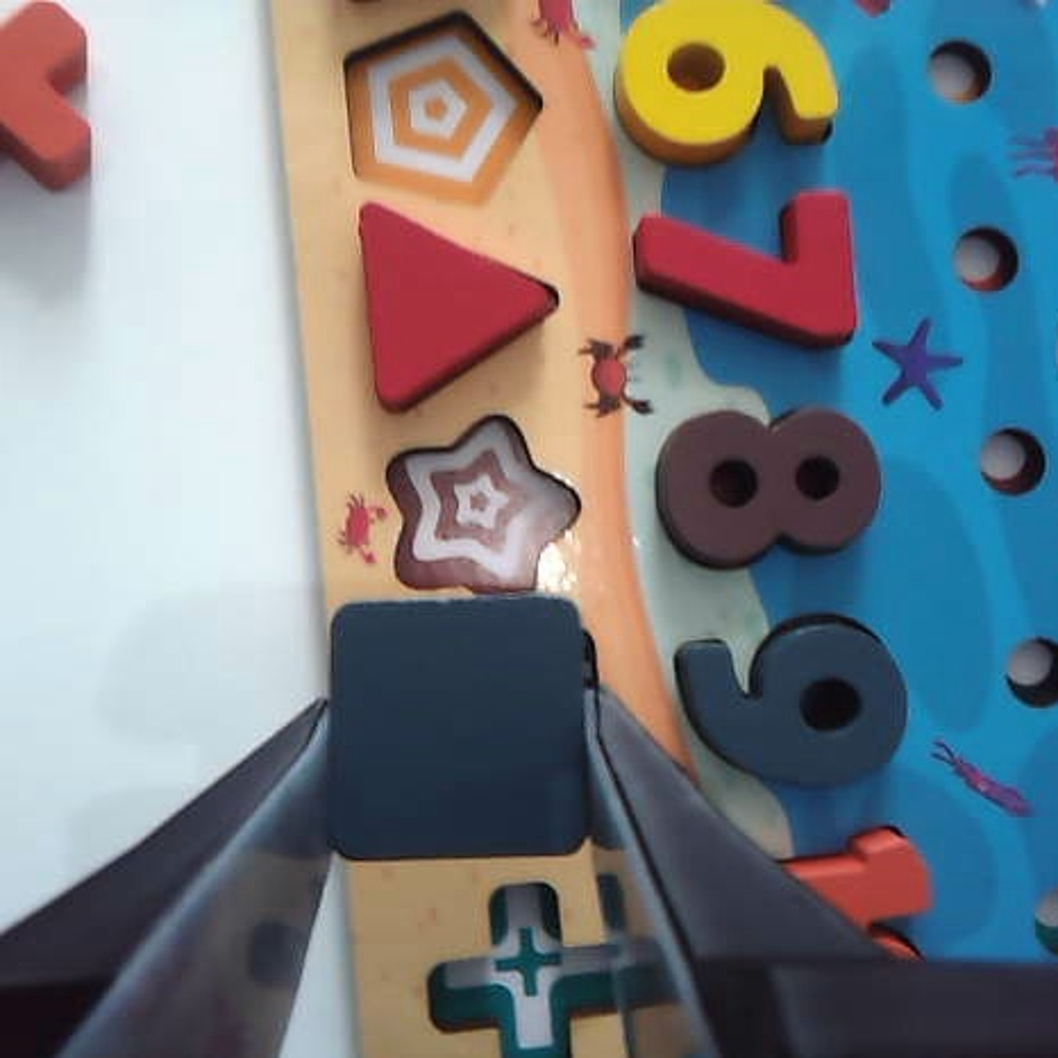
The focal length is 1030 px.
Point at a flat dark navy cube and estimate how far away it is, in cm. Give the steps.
Position in the image: (457, 727)
Edges: (458, 601), (462, 860)
Apparent size = √((462 − 458)² + (860 − 601)²) = 259 px
True size ≈ 2.8 cm
Distance = focal length × true size ÷ apparent size = 1030 × 2.8 ÷ 259 = 11.1 cm
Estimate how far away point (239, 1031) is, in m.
0.086
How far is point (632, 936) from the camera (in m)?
0.088
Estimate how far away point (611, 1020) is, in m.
0.166
